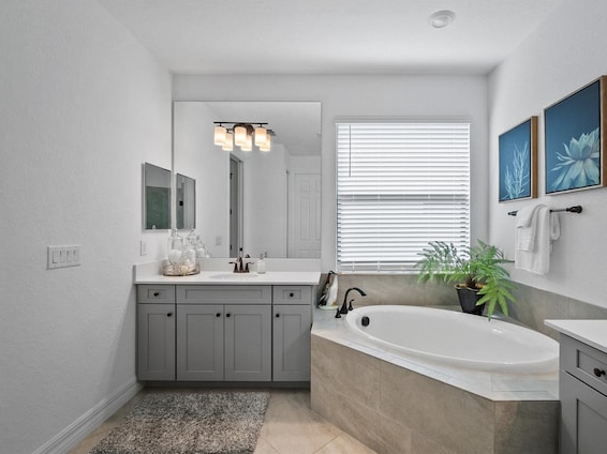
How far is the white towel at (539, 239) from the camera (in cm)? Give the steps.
Edges: (538, 203), (536, 274)
Actual span ≈ 41.3 cm
Span in the image = √((538 − 536)² + (274 − 203)²) = 71 px
Focal length ≈ 360 px
Distance from the camera = focal length × actual span / span in the image = 360 × 41.3 / 71 = 209.4 cm
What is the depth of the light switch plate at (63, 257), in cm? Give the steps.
Edges: (46, 257), (80, 257)
Actual span ≈ 17.3 cm
Span in the image = 80 − 46 = 34 px
Distance from the camera = focal length × actual span / span in the image = 360 × 17.3 / 34 = 183.2 cm
